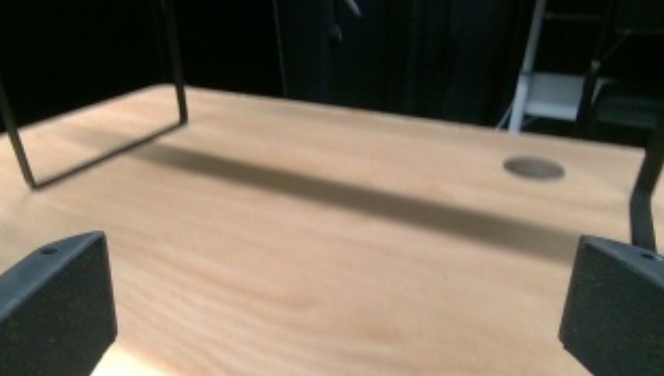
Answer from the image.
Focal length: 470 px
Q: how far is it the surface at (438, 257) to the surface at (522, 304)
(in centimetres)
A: Estimated: 4.4 cm.
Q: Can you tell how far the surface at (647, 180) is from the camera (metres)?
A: 0.293 m, roughly.
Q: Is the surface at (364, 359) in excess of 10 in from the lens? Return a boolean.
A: false
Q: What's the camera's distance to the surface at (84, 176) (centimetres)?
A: The camera is 31.2 cm from the surface at (84, 176).
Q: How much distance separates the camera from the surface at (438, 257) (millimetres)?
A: 224 mm or so.
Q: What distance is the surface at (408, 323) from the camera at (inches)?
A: I'd say 7.0 in.
